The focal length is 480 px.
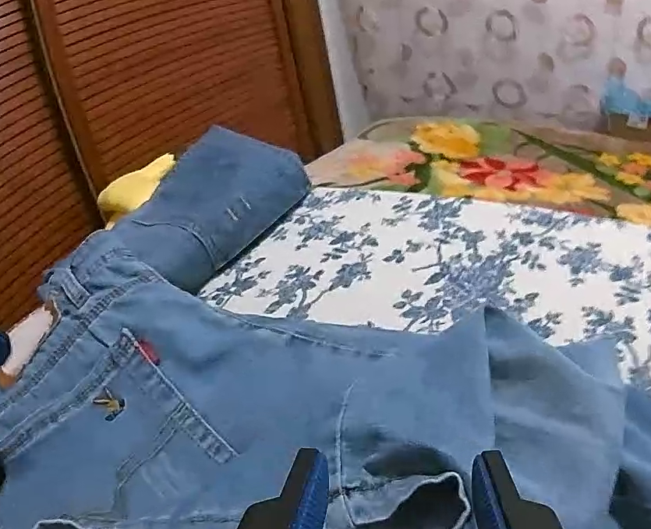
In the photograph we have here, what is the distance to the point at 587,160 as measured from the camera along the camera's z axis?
3.634 ft

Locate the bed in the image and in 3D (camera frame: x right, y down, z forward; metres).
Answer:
(559, 277), at (0.165, 0.005, 0.321)

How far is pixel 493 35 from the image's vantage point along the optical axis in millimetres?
1809

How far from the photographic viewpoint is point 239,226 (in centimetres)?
41.7

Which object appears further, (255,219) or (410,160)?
(410,160)

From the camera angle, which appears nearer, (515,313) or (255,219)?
(515,313)

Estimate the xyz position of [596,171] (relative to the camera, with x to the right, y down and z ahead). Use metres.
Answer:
(0.643, -0.250, 1.052)

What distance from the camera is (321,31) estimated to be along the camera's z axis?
211.9 cm

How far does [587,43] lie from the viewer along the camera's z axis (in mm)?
1603

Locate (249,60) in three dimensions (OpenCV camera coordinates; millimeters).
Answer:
(-212, -543, 1211)

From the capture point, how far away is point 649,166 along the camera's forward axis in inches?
40.93

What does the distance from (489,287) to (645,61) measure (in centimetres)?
181.0

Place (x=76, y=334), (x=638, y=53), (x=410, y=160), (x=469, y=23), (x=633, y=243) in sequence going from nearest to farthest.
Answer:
1. (x=76, y=334)
2. (x=633, y=243)
3. (x=410, y=160)
4. (x=638, y=53)
5. (x=469, y=23)

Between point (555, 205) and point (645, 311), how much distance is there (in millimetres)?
735

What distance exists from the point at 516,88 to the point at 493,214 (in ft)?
5.75

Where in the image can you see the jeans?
(217,387)

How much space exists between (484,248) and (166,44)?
0.94 metres

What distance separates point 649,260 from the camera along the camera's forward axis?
0.32m

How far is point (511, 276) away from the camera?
333 millimetres
